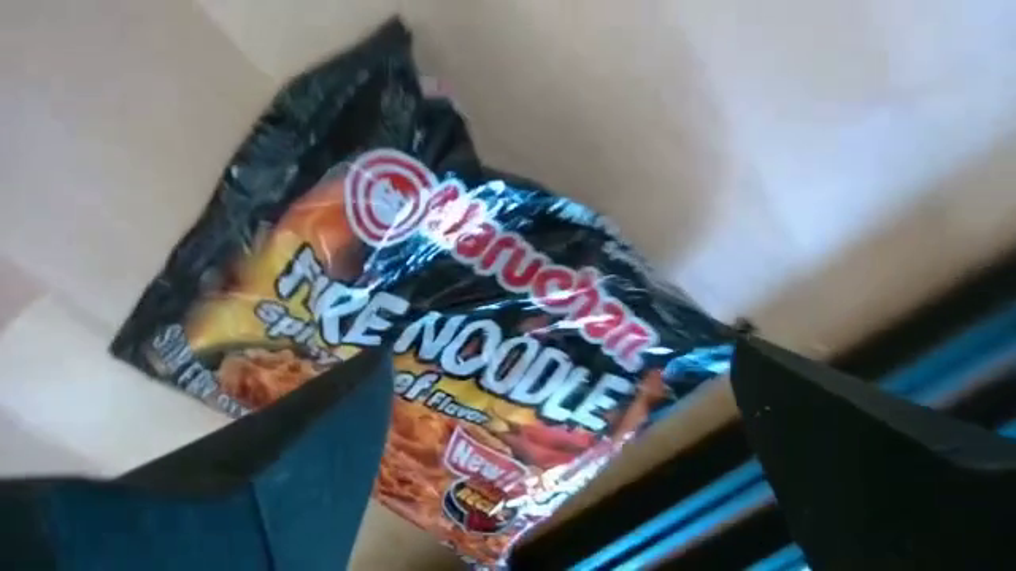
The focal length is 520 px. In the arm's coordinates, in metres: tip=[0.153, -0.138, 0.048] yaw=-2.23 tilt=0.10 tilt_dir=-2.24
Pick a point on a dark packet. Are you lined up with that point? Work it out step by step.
Dark packet: pixel (431, 335)
Going straight down, the gripper lands at: (538, 326)
Error right in the picture ≈ -0.028 m
Error up in the picture ≈ -0.005 m
Picture right, in the arm's axes = (cos(yaw), sin(yaw)) = (cos(-2.23), sin(-2.23)) = (-0.612, -0.790)
Picture up, in the arm's axes = (-sin(yaw), cos(yaw)) = (0.790, -0.612)
Move = error right × picture right + error up × picture up = -0.028 × (-0.612, -0.790) + (-0.005) × (0.790, -0.612) = (0.013, 0.025) m
Goal = tip + move = (0.153, -0.138) + (0.013, 0.025) = (0.166, -0.113) m
Distance to move = √(0.013² + 0.025²) = 0.028 m
Lined up (within 0.02 m)? 0.028 ≥ 0.02, so no
